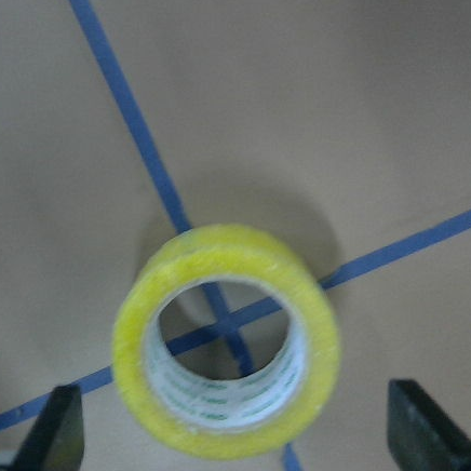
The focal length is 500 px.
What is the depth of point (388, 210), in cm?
27.0
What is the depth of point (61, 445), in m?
0.123
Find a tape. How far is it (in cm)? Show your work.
Pixel: (227, 419)
Endpoints: (148, 429), (302, 264)
Size in pixels = sqrt((302 - 148)^2 + (429 - 264)^2) = 226 px
Real size: about 10.9 cm
Depth = focal length * real size / size in pixels = 500 * 10.9 / 226 = 24.1 cm
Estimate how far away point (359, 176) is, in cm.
26.8
